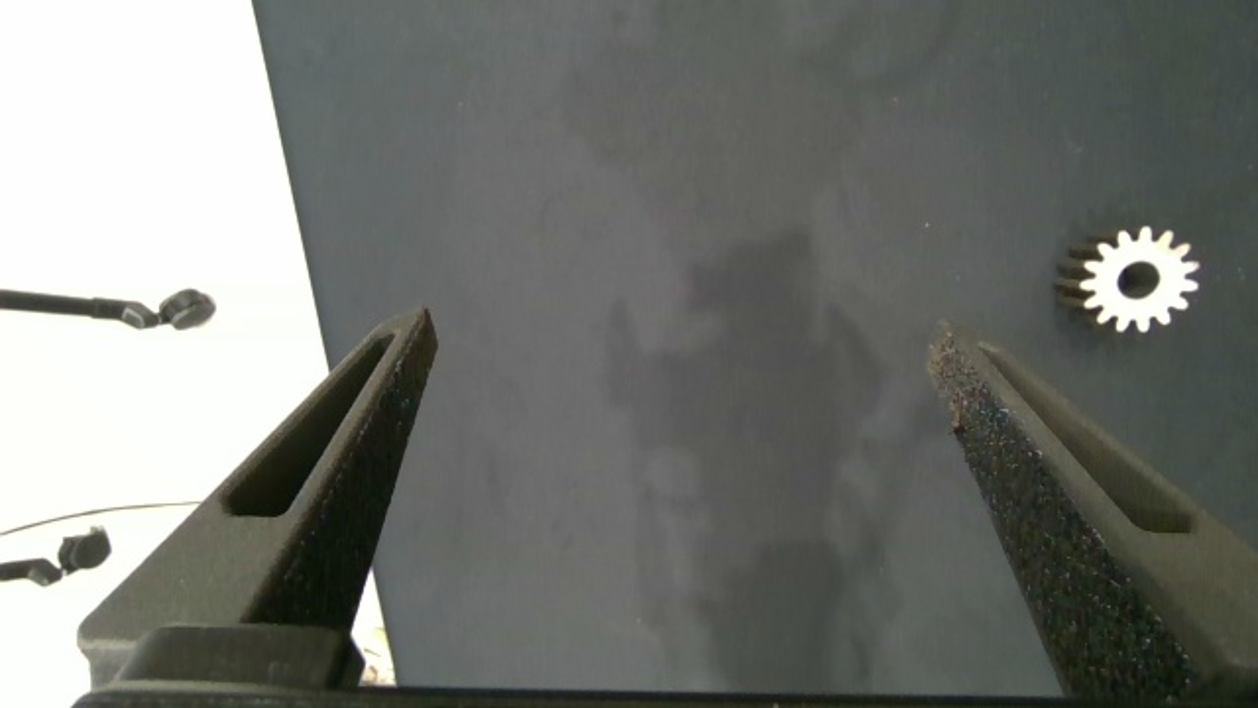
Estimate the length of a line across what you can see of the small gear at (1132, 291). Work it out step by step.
Actual size ~ 4.1 cm
Edge pixels: (1113, 236), (1146, 330)
Size in pixels = sqrt((1146 - 1113)**2 + (330 - 236)**2) = 100 px
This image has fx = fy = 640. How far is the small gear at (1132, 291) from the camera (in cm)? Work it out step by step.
Distance from the camera = focal length * actual size / size in pixels = 640 * 4.1 / 100 = 26.2 cm
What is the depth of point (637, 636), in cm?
36.0
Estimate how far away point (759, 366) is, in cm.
31.9
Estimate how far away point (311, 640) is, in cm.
6.2
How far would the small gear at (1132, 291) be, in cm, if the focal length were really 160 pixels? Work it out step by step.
Distance from the camera = focal length * actual size / size in pixels = 160 * 4.1 / 100 = 6.6 cm
